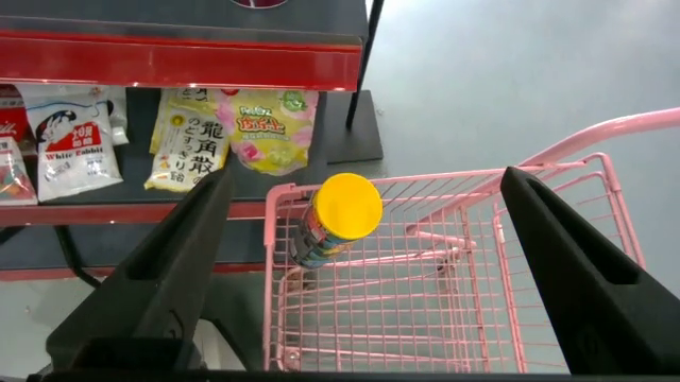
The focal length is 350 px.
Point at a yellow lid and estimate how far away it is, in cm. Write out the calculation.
Location: (347, 203)
Endpoints: (325, 182), (372, 229)
Apparent span = sqrt((372 - 325)^2 + (229 - 182)^2) = 66 px
Real span: about 6.5 cm
Distance = focal length * real span / apparent span = 350 * 6.5 / 66 = 34.5 cm
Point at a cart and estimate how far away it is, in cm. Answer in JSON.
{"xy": [421, 302], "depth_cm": 107.8}
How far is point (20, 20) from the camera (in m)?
0.239
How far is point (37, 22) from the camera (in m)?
0.240
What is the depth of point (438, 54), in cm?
147.9
